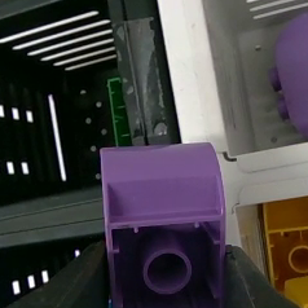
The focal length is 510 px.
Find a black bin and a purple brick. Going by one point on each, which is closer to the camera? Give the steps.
Black bin: pixel (8, 132), depth ≈ 24.8 cm
Purple brick: pixel (163, 210), depth ≈ 13.7 cm
Depths: 13.7 < 24.8
Closer to the camera: purple brick
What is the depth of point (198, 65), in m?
0.184
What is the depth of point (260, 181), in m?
0.180
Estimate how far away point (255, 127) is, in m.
0.282
